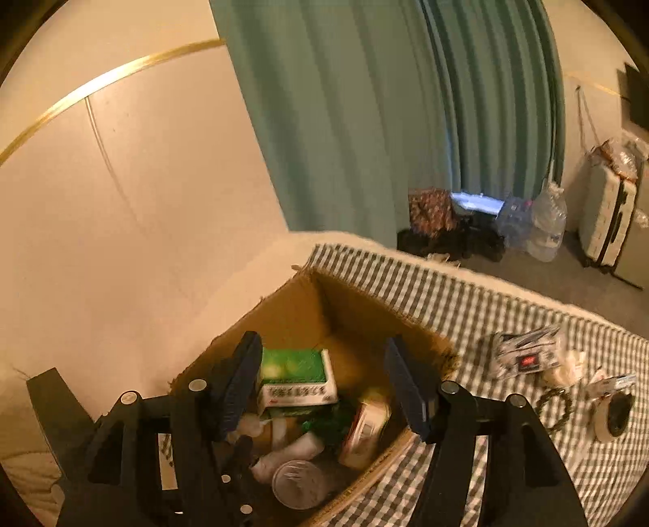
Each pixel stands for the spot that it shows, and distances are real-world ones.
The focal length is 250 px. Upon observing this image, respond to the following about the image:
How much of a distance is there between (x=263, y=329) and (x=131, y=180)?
34.4cm

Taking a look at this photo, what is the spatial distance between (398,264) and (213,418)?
1.376 feet

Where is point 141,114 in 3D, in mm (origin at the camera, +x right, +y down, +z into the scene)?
(-316, -270, 277)

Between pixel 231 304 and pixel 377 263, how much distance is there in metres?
0.31

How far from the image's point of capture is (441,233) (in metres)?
1.27

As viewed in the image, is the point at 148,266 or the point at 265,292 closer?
the point at 148,266

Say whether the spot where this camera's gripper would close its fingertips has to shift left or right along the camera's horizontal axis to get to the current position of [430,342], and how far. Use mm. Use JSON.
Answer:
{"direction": "right", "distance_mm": 94}

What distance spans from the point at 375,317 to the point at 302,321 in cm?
11.5

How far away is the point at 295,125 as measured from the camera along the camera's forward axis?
60.5 centimetres

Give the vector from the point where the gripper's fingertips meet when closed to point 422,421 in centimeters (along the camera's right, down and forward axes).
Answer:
(3.2, 1.5, -6.0)

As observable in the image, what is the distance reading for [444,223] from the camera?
1.33m

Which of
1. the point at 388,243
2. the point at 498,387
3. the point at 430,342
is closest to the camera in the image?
the point at 430,342

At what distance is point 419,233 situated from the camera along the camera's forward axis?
4.362 ft

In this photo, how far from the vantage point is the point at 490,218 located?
130.3 centimetres

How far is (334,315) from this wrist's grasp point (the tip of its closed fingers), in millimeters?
229

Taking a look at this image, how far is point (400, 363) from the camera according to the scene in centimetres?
9.6

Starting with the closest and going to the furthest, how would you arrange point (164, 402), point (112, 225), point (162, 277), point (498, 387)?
point (164, 402)
point (498, 387)
point (112, 225)
point (162, 277)

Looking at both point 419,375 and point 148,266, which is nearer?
point 419,375

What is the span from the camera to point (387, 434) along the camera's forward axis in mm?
247

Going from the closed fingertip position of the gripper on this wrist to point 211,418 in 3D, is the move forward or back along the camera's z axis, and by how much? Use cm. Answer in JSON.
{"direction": "back", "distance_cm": 6.5}

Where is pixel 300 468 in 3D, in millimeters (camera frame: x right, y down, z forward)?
(-26, 212, 204)

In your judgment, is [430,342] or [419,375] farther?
[430,342]

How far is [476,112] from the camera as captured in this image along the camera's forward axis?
3.917 feet

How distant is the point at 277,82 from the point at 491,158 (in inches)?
61.09

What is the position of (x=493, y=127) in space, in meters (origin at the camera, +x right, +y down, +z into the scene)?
(1.125, -0.960, 1.185)

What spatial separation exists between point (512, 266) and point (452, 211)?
52.6 centimetres

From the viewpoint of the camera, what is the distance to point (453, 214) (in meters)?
1.39
